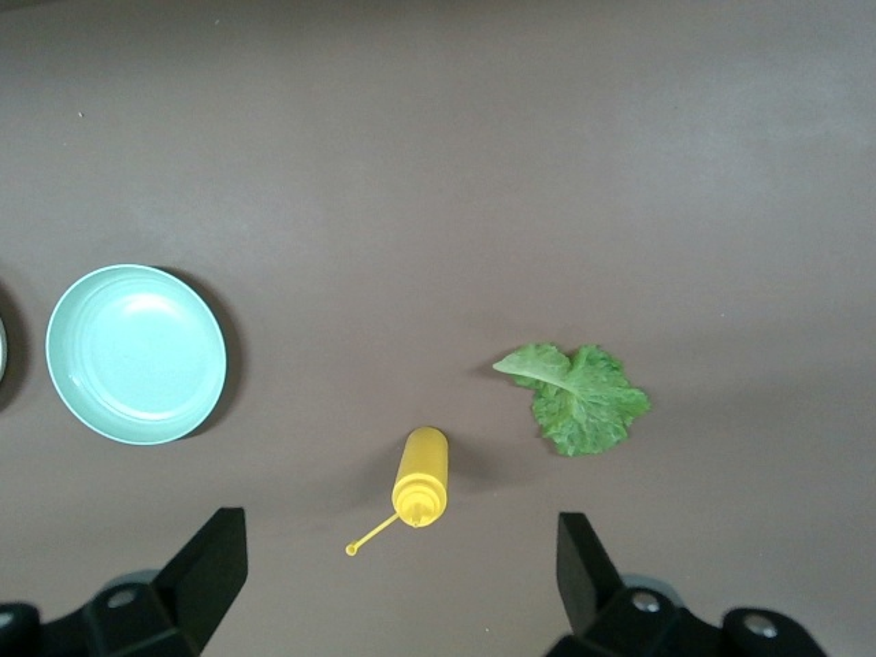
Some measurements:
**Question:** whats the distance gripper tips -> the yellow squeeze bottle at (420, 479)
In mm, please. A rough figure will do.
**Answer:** 299 mm

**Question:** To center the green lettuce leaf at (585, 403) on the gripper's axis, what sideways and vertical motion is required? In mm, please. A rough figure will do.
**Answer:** right 167 mm, down 63 mm

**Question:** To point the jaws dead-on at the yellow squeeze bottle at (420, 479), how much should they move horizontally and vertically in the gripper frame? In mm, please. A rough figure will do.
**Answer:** left 4 mm, down 101 mm

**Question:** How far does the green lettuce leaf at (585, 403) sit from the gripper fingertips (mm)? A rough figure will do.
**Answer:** 430 mm

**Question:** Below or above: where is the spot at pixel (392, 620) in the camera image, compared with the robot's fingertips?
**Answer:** below

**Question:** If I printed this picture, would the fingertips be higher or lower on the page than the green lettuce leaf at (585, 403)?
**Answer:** lower

